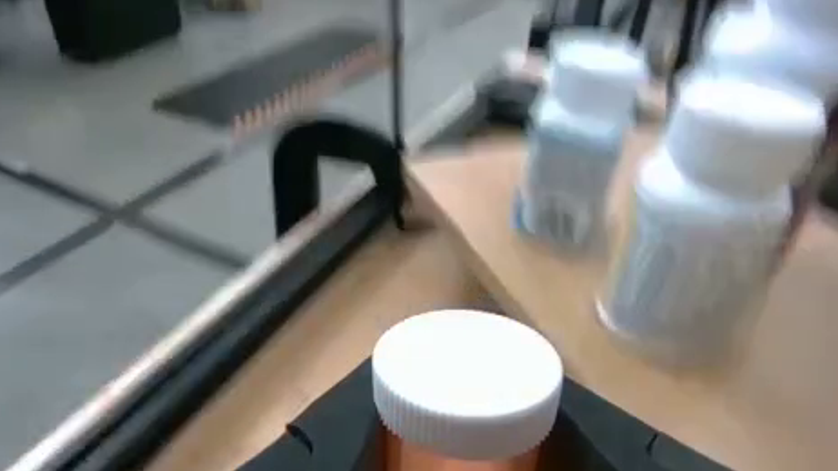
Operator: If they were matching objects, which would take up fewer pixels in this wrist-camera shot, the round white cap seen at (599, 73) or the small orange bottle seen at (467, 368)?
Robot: the round white cap
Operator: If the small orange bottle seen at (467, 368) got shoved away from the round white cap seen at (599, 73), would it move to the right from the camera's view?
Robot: no
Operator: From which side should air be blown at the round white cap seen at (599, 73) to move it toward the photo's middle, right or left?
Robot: right
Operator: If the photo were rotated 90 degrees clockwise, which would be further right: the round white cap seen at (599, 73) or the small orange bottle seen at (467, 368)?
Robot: the round white cap
